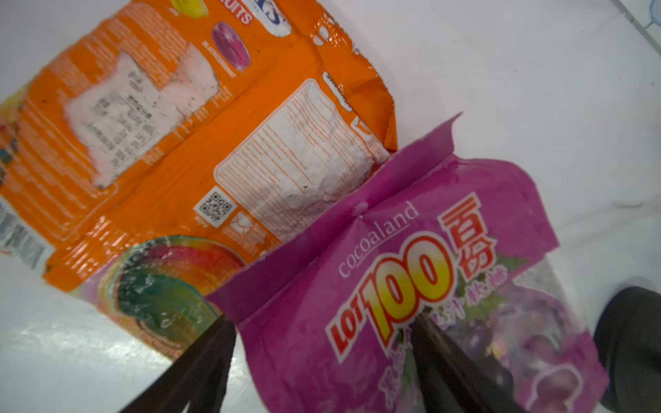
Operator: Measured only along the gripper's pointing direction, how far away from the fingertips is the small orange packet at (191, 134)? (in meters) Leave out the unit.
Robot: 0.03
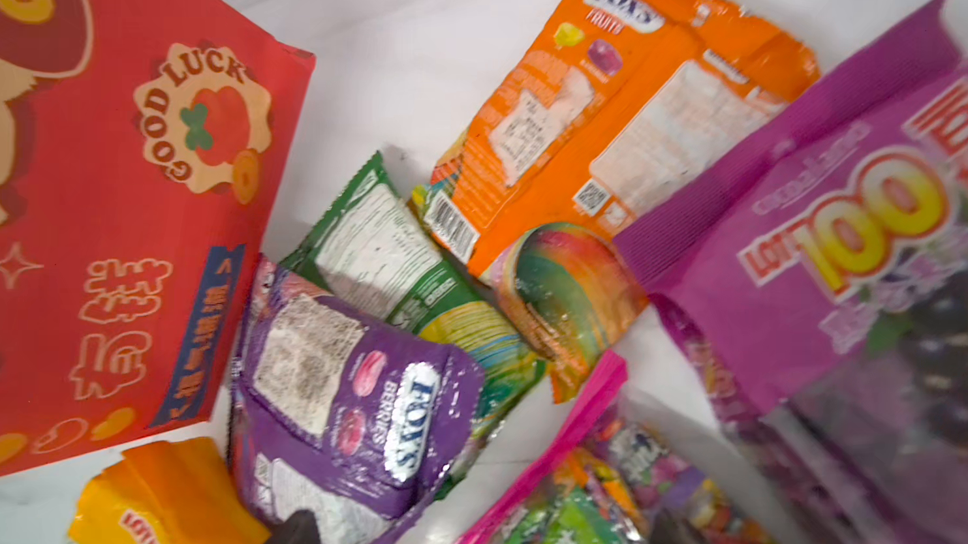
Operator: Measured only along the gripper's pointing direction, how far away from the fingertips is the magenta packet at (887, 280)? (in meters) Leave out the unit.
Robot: 0.06
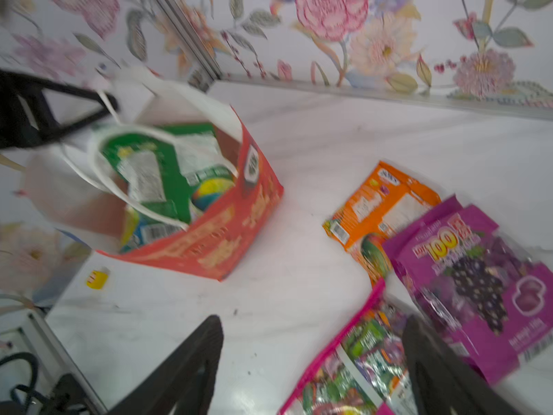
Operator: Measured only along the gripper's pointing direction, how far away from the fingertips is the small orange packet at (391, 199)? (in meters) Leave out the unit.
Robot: 0.28
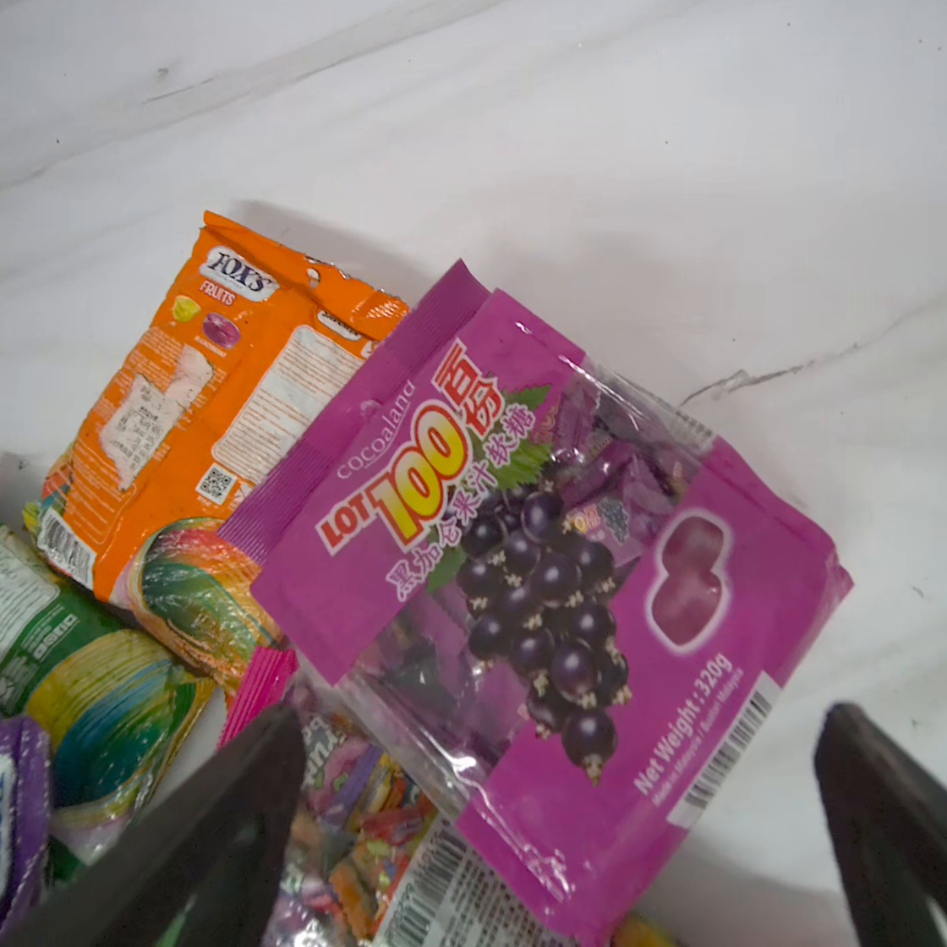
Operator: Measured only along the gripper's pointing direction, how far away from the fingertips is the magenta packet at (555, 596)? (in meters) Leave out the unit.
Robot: 0.07
